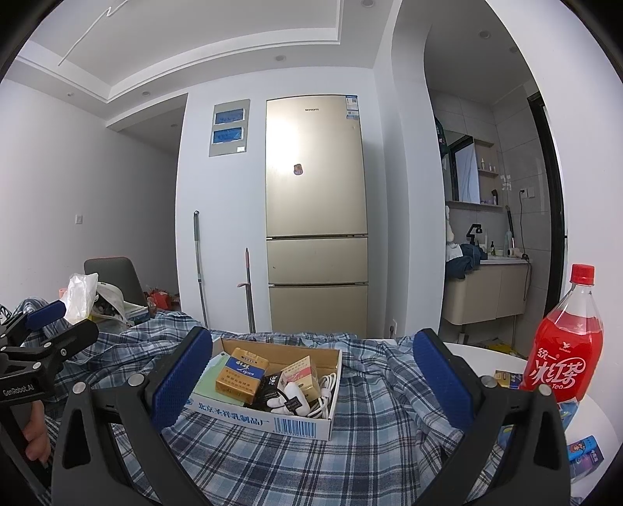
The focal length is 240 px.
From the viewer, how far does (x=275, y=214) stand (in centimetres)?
120.8

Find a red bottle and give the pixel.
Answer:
(565, 350)

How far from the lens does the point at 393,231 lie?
5.078 ft

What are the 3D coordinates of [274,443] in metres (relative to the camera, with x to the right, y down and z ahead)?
(-0.043, 0.217, 0.218)

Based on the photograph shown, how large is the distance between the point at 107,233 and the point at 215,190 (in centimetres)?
168.6

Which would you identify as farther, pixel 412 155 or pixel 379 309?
pixel 379 309

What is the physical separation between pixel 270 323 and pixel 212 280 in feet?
1.857

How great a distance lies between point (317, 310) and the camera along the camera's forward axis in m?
1.241

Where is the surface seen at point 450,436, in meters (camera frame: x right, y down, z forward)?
(0.139, 0.176, 0.159)

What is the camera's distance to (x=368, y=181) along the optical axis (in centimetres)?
165.7

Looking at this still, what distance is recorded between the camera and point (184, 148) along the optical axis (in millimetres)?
1697

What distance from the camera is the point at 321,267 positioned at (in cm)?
122.2

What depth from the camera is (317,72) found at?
5.169 feet

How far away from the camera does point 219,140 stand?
65.97 inches

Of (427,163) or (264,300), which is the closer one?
(427,163)

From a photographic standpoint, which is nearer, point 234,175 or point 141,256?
point 234,175

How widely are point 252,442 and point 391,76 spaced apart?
182.3cm

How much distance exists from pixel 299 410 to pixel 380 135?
1.864 meters
